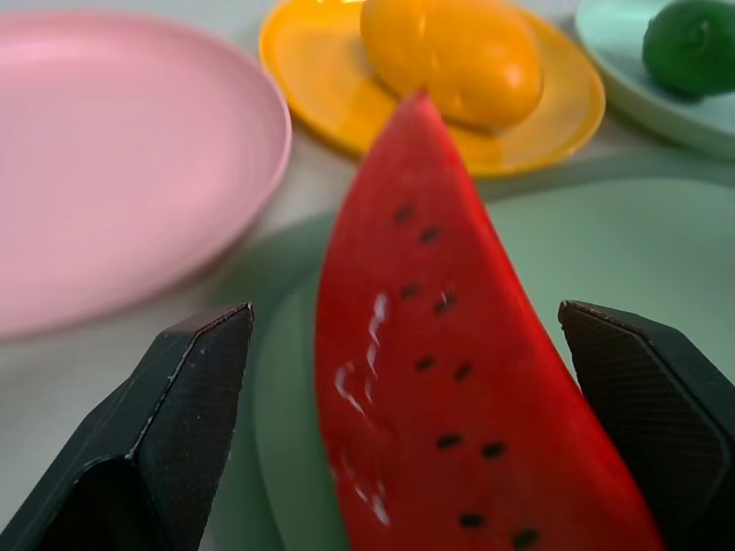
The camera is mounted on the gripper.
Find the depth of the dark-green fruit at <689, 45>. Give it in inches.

Around 10.2 inches.

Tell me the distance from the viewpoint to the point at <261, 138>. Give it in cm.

20.8 centimeters, roughly.

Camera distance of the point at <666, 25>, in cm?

Around 26.8 centimeters.

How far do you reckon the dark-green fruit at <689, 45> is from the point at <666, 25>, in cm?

Straight line: 2.0 centimeters.

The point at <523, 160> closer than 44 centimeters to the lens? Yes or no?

yes

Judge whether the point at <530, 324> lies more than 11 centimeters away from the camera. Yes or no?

no

